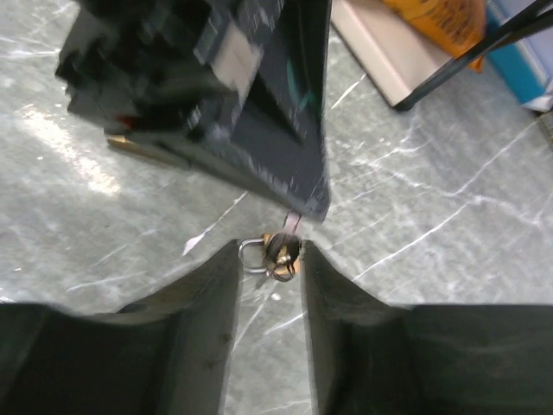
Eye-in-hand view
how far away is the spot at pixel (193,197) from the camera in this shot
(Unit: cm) 29.1
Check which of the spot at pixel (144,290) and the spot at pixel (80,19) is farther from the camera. spot at pixel (144,290)
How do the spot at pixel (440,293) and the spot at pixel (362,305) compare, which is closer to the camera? spot at pixel (362,305)
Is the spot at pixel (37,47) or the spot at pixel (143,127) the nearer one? spot at pixel (143,127)
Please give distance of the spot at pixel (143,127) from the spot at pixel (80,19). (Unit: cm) 4.5
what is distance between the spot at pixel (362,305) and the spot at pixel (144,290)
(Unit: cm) 22.1
